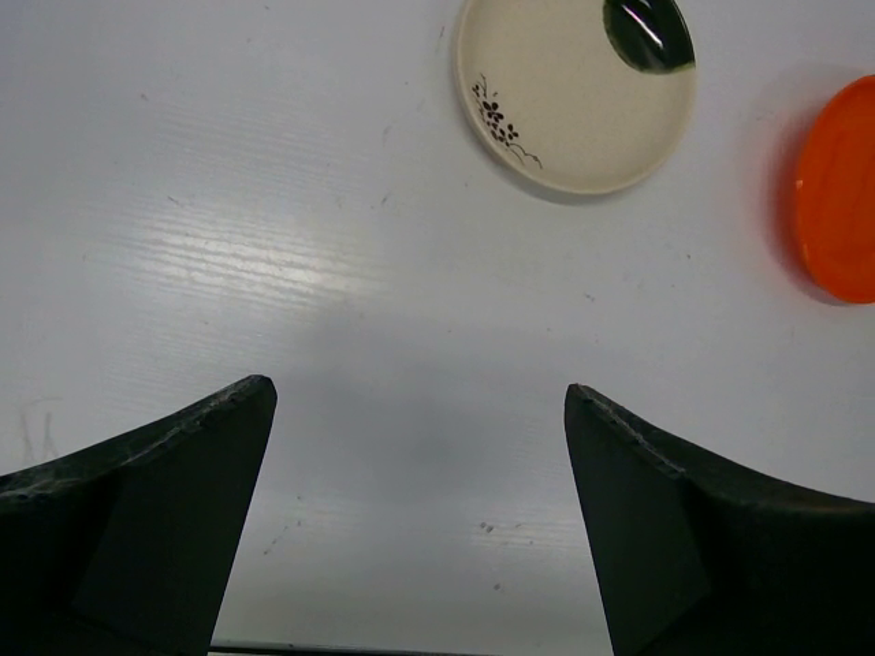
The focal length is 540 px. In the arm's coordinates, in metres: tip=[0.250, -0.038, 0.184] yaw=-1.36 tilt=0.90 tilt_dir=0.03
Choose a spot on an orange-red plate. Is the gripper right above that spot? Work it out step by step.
Orange-red plate: at (840, 192)
Where the gripper would land: (364, 361)
Error right in the image ~ 0.328 m
Error up in the image ~ 0.119 m
Image right, in the arm's axes = (cos(yaw), sin(yaw)) = (cos(-1.36), sin(-1.36)) = (0.209, -0.978)
Image up, in the arm's axes = (-sin(yaw), cos(yaw)) = (0.978, 0.209)
Move = error right * image right + error up * image up = 0.328 * (0.209, -0.978) + 0.119 * (0.978, 0.209) = (0.185, -0.296) m
Goal = tip + move = (0.250, -0.038) + (0.185, -0.296) = (0.435, -0.334) m
Distance to move = sqrt(0.185**2 + (-0.296)**2) = 0.349 m
Lined up (within 0.02 m)? 0.349 >= 0.02, so no
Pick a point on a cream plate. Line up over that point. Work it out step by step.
Cream plate: at (566, 111)
Where the gripper would land: (364, 361)
Error right in the image ~ 0.120 m
Error up in the image ~ 0.153 m
Image right, in the arm's axes = (cos(yaw), sin(yaw)) = (cos(-1.36), sin(-1.36)) = (0.209, -0.978)
Image up, in the arm's axes = (-sin(yaw), cos(yaw)) = (0.978, 0.209)
Move = error right * image right + error up * image up = 0.120 * (0.209, -0.978) + 0.153 * (0.978, 0.209) = (0.175, -0.085) m
Goal = tip + move = (0.250, -0.038) + (0.175, -0.085) = (0.425, -0.123) m
Distance to move = sqrt(0.175**2 + (-0.085)**2) = 0.195 m
Lined up already (within 0.02 m)? 0.195 >= 0.02, so no
